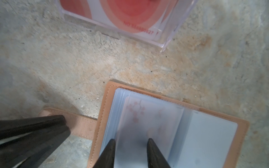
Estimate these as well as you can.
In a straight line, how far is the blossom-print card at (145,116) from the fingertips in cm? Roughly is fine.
3
